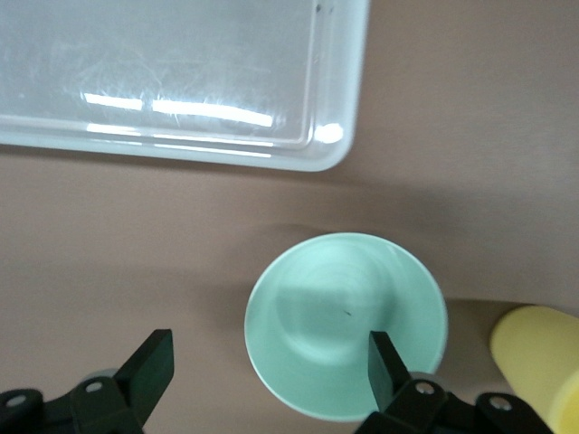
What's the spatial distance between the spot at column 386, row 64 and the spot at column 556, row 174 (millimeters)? ~139 mm
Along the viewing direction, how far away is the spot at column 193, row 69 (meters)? ~0.227 m
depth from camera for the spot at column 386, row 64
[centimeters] ~22.7 cm
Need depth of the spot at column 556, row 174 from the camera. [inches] ~9.4 in
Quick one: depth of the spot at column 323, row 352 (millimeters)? ~256 mm
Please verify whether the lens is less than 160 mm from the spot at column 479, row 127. no
